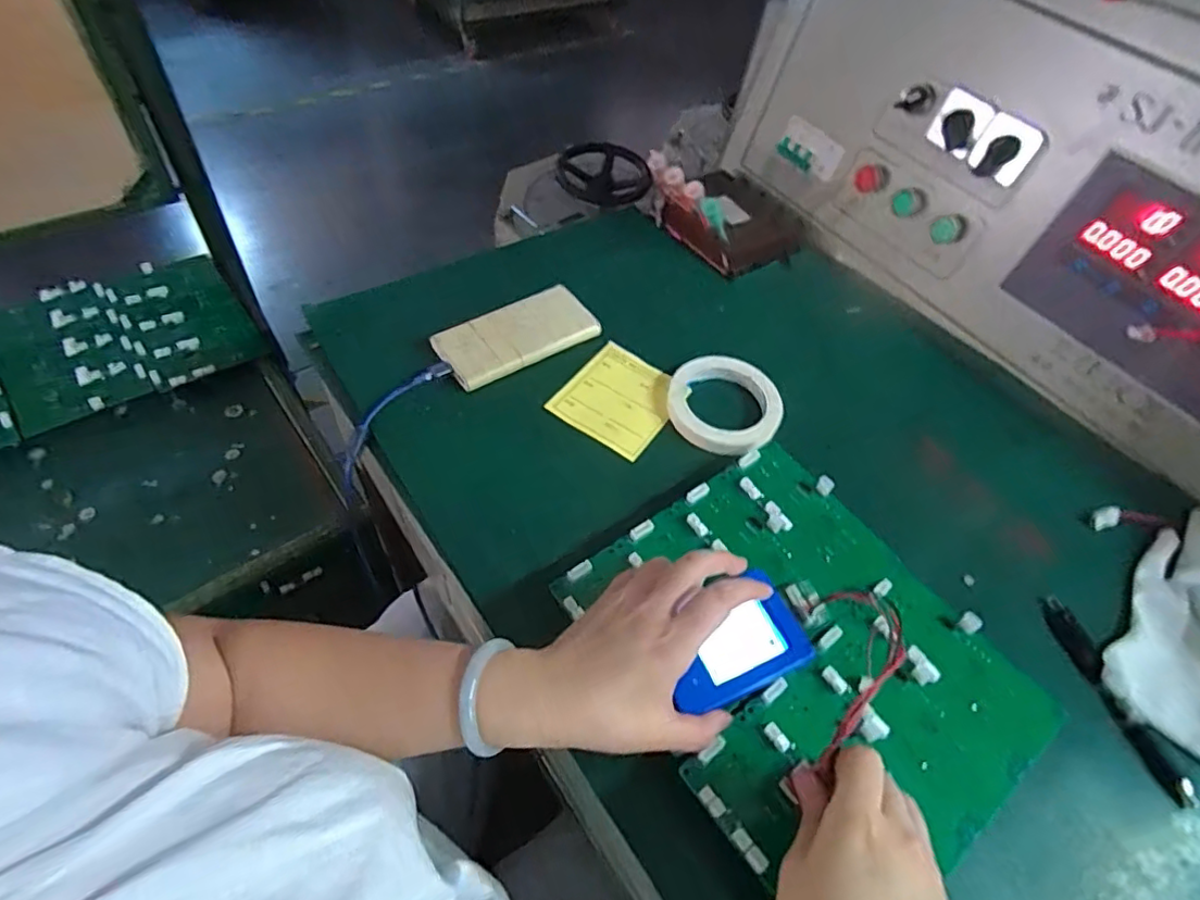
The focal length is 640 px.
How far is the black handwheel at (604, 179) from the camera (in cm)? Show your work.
Edge pixels: (556, 177), (653, 177)
Actual span ≈ 17.1 cm
Span in the image = 653 − 556 = 97 px
Depth = focal length × actual span / span in the image = 640 × 17.1 / 97 = 112.8 cm
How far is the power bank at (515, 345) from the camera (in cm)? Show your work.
Edge pixels: (445, 363), (582, 303)
Actual span ≈ 14.4 cm
Span in the image = √((582 − 445)² + (363 − 303)²) = 150 px
Depth = focal length × actual span / span in the image = 640 × 14.4 / 150 = 61.4 cm
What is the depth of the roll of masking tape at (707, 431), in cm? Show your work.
Edge pixels: (666, 405), (784, 406)
Actual span ≈ 10.8 cm
Span in the image = √((784 − 666)² + (406 − 405)²) = 118 px
Depth = focal length × actual span / span in the image = 640 × 10.8 / 118 = 58.6 cm
